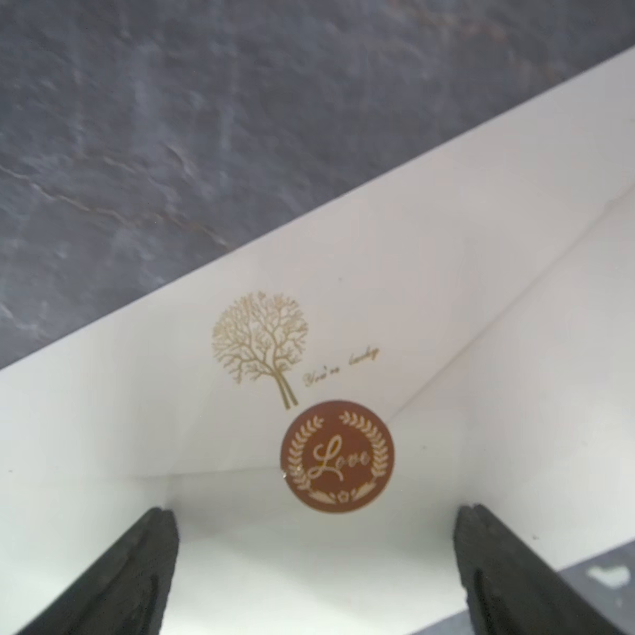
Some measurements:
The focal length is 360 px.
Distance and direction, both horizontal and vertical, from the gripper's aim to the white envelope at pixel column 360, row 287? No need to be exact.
11 mm right; 55 mm up
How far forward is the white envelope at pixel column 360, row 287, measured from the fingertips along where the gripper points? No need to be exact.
Around 19 mm
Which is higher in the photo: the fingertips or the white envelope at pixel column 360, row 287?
The white envelope at pixel column 360, row 287
